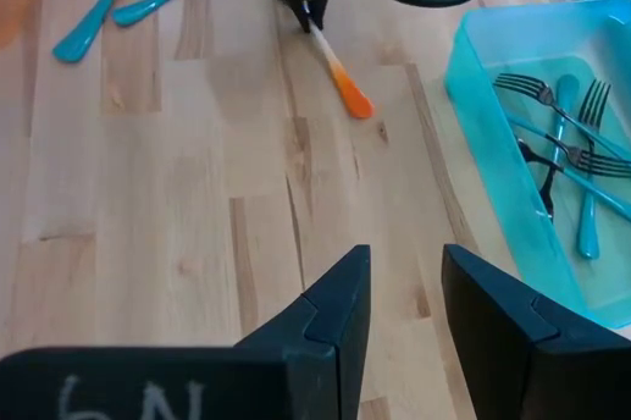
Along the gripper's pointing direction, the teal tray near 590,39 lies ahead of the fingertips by 32.9cm.
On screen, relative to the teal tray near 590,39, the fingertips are lower.
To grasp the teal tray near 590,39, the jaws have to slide right.
